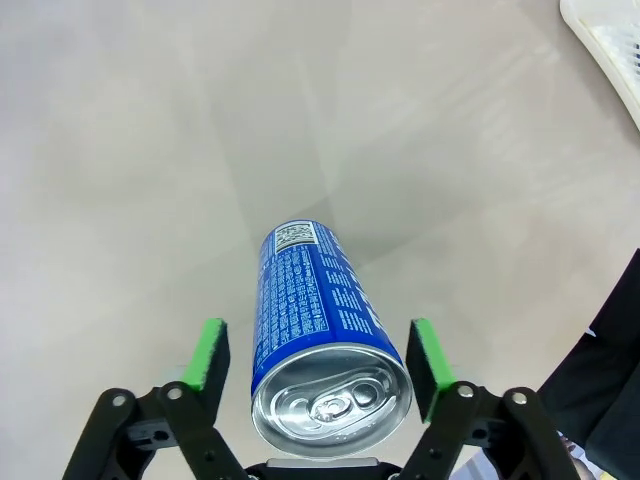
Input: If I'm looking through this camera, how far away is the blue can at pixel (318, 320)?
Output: 4.5 inches.
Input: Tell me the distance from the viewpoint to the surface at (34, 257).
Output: 8.0 inches.
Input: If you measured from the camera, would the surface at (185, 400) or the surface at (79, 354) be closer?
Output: The surface at (185, 400).
